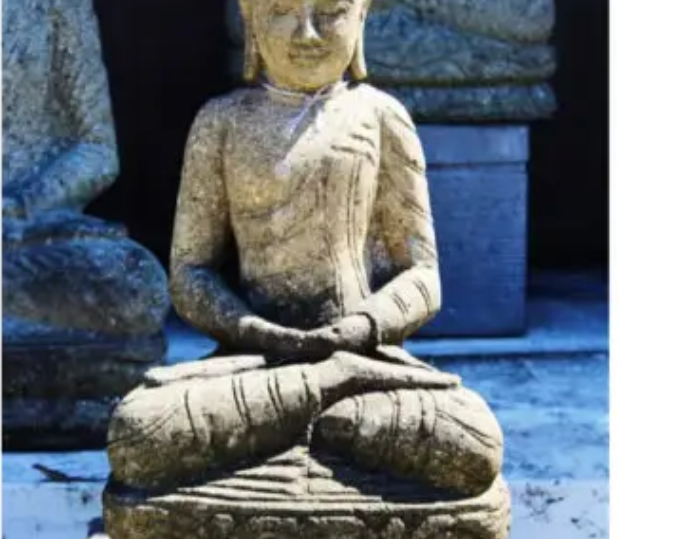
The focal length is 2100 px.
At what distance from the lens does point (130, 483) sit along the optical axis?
11.4 feet

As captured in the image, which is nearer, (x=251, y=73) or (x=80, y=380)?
(x=251, y=73)

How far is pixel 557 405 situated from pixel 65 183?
1.34m

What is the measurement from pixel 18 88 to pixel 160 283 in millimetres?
673

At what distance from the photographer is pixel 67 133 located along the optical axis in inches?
209

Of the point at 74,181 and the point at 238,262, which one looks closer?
the point at 238,262

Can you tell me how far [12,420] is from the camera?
4981 millimetres

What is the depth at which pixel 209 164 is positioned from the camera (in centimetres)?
370

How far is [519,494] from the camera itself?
15.2 feet

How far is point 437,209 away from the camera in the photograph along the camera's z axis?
5.56m

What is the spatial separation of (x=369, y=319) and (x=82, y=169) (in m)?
1.75

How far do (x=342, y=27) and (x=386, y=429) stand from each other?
71cm

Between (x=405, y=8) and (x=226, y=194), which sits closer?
(x=226, y=194)

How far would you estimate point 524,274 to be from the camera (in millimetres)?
5677

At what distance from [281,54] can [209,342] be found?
2.18m

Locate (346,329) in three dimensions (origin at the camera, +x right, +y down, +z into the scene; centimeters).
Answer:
(2, 10, 359)

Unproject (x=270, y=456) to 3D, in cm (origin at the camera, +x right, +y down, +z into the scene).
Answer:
(-11, 31, 349)

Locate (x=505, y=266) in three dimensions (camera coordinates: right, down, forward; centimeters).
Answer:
(45, -1, 565)

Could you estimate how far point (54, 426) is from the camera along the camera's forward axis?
4.98 m

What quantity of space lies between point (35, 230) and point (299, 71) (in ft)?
5.10

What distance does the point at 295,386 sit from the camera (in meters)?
3.50
